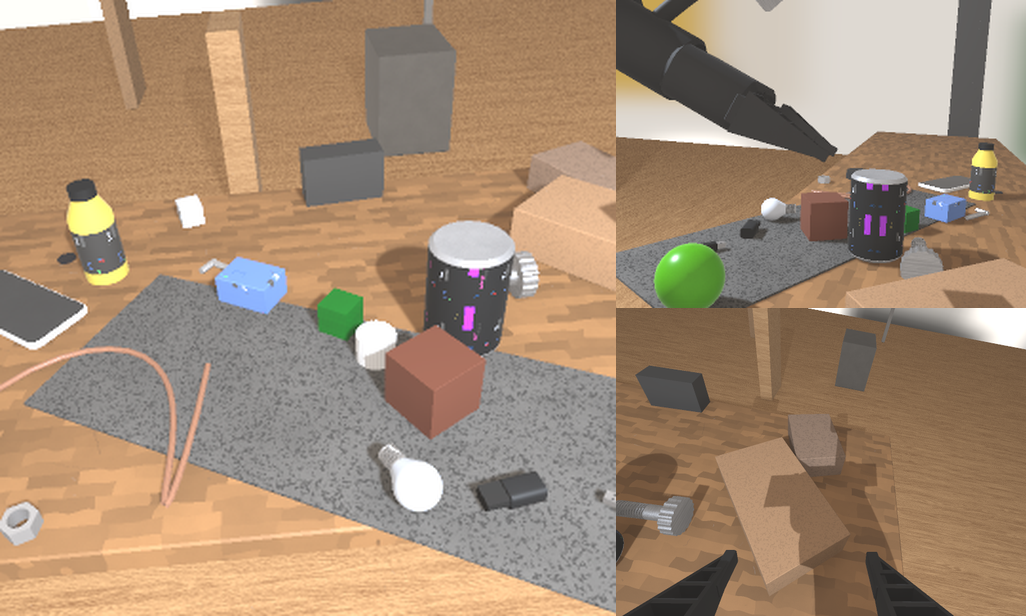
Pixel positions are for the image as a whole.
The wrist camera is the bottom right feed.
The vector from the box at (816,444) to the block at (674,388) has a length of 31 cm.
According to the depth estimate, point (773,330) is 142 cm from the camera.
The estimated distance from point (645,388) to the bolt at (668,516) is 32 cm.
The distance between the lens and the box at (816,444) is 36 cm.
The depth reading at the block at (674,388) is 42 cm.
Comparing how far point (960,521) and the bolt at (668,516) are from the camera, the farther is point (960,521).
